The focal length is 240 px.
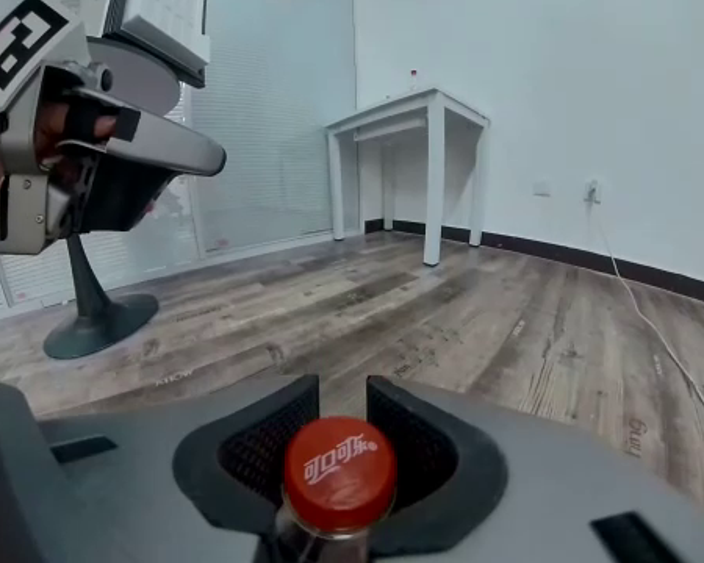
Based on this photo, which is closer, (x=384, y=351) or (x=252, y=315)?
(x=384, y=351)

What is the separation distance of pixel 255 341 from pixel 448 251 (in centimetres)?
108.0

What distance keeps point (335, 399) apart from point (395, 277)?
0.60 meters

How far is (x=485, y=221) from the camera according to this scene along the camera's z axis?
126.6 centimetres

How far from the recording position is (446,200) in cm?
141.3

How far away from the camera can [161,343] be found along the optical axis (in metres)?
0.51

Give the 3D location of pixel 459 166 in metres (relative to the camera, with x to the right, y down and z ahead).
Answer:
(0.657, -0.685, 1.272)

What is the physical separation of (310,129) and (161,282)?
1174 millimetres

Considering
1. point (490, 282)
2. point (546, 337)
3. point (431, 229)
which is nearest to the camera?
point (546, 337)

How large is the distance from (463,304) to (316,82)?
1487 millimetres

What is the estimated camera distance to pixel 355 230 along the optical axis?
1694 millimetres

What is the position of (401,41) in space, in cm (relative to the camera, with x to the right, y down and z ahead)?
(37.2, -168.7, 118.4)

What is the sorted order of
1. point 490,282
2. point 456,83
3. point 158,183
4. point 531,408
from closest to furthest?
point 158,183, point 531,408, point 490,282, point 456,83

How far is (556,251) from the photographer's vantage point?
3.312 ft

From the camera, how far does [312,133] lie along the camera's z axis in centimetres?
126.8

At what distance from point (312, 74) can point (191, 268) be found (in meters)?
1.34

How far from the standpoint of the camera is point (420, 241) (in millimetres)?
1460

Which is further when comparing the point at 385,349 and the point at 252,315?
the point at 252,315

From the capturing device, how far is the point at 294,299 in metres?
0.76

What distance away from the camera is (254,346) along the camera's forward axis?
1.730 feet

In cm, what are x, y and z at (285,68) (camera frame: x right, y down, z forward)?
(-37.6, -121.7, 101.8)

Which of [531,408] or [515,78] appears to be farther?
[515,78]

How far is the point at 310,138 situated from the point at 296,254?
0.72 meters
